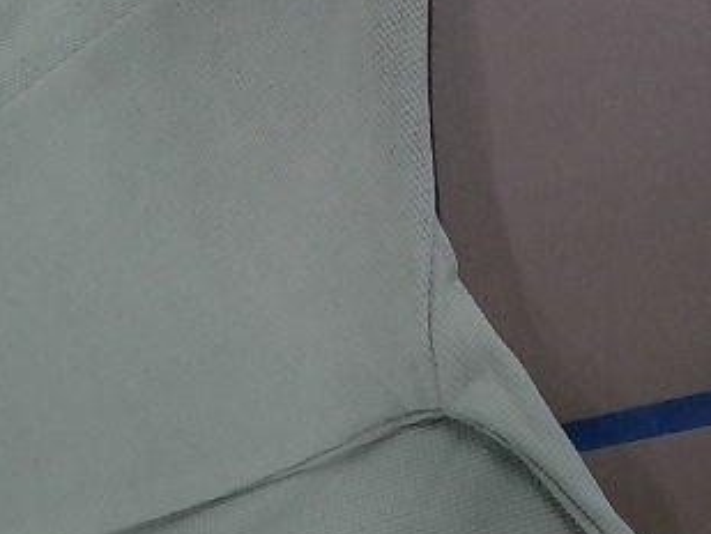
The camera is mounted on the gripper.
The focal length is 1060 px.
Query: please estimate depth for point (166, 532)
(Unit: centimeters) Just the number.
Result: 38.1
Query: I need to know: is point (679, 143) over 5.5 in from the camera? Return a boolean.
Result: true
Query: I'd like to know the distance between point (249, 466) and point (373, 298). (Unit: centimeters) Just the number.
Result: 7.2
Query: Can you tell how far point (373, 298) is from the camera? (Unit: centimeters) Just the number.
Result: 35.5
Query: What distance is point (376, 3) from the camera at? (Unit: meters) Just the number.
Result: 0.357
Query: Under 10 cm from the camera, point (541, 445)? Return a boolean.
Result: false
